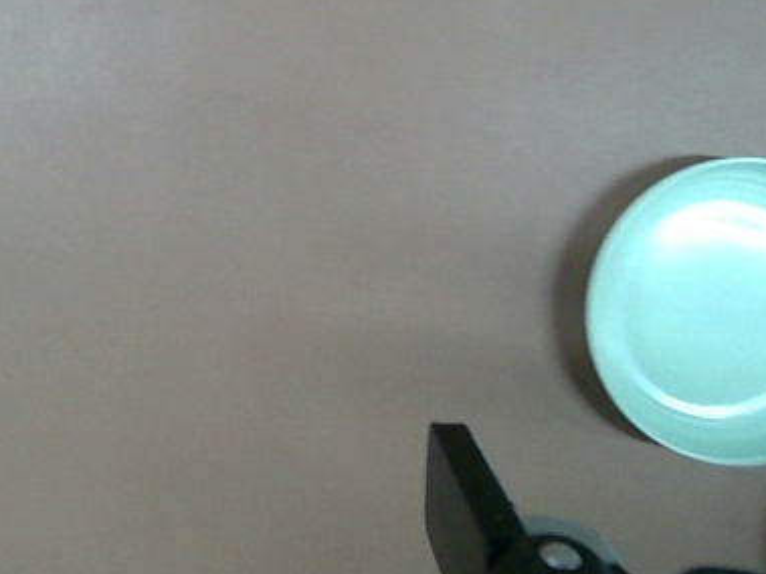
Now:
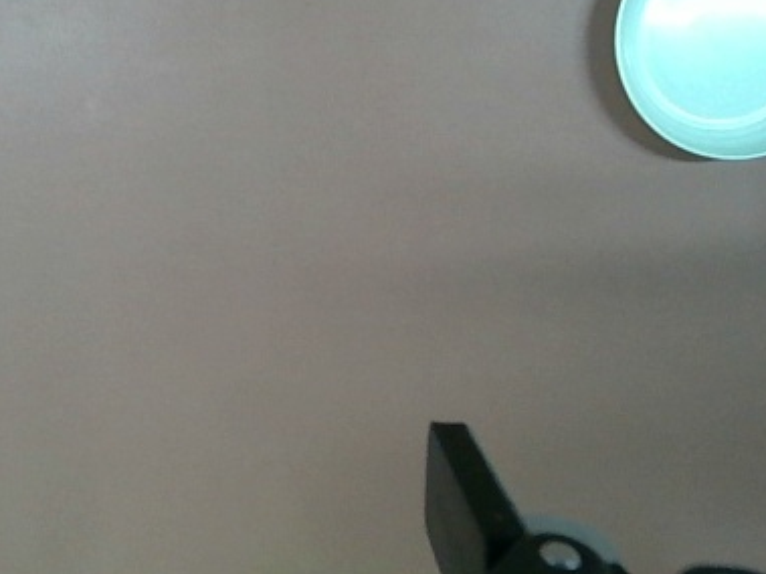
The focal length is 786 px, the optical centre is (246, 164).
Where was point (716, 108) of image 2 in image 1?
[691, 386]
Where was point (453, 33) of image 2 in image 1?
[401, 219]
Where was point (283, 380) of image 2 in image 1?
out of view
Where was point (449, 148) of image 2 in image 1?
[364, 356]
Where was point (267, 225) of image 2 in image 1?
[120, 395]
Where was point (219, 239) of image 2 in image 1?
[57, 398]
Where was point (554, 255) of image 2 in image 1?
hidden
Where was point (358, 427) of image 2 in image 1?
out of view
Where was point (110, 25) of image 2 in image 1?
out of view
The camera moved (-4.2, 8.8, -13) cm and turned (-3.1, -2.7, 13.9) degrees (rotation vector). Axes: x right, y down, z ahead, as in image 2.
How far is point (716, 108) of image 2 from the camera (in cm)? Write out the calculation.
Match in image 1: (691, 386)
Lens distortion: small
Corrected for the turn = (691, 386) rotated by (3.1, 2.7, -13.9) degrees = (773, 228)
Shift in y = 228 - 108 = 120 px
Pixels from centre = 228 - 164 = 64 px
Depth = (focal length × move down - pixels from centre × move ahead) / shift = (786 × 8.8 - 64 × (-13)) / 120 = (6916.8 - (-832)) / 120 = 7748.8 / 120 = 64.6 cm
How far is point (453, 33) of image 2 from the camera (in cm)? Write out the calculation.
Match in image 1: (401, 219)
Lens distortion: small
Corrected for the turn = (401, 219) rotated by (3.1, 2.7, -13.9) degrees = (443, 133)
Shift in y = 133 - 33 = 100 px
Pixels from centre = 133 - 164 = -31 px
Depth = (focal length × move down - pixels from centre × move ahead) / shift = (786 × 8.8 - (-31) × (-13)) / 100 = (6916.8 - 403) / 100 = 6513.8 / 100 = 65.1 cm
